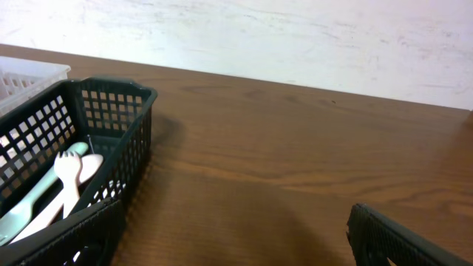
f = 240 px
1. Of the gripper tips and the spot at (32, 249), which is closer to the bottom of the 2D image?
the spot at (32, 249)
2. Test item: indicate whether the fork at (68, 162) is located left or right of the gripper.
left
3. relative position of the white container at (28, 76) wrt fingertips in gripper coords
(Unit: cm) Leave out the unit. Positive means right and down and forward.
-28.9, -0.4, +26.0
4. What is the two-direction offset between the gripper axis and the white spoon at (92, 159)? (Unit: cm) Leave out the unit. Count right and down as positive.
-18.0, +8.6
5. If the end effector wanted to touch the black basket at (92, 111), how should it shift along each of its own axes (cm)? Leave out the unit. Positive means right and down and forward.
-19.8, +4.0, +24.0
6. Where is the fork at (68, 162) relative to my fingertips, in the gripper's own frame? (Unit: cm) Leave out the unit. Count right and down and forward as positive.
-19.6, +7.8, +16.6
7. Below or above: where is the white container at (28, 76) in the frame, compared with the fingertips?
above
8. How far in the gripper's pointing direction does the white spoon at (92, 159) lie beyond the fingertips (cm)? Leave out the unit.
18.6
